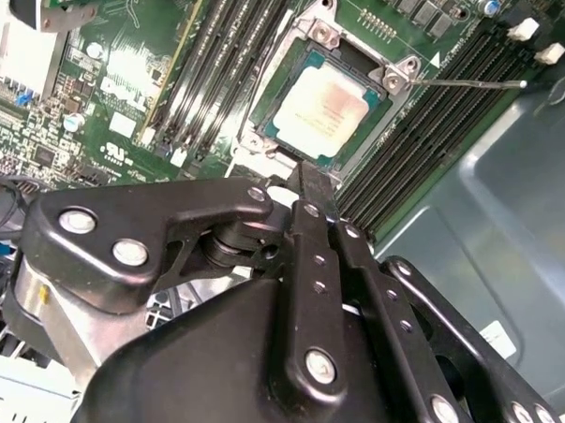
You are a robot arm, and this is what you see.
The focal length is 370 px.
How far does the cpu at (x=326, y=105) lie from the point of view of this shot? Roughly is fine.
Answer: About 20 cm.
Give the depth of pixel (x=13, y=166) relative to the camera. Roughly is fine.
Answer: About 23 cm.
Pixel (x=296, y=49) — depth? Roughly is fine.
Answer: About 19 cm.
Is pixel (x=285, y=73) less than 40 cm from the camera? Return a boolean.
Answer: True
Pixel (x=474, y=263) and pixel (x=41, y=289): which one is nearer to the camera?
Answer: Pixel (x=41, y=289).
